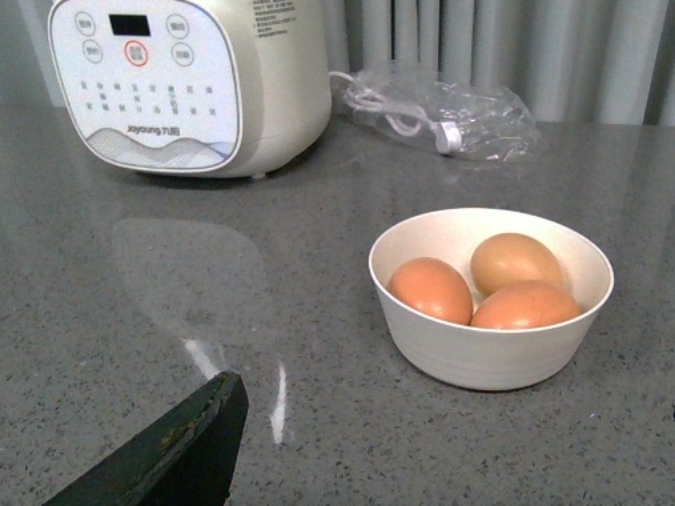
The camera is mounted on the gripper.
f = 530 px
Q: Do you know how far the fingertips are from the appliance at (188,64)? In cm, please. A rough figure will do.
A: 38 cm
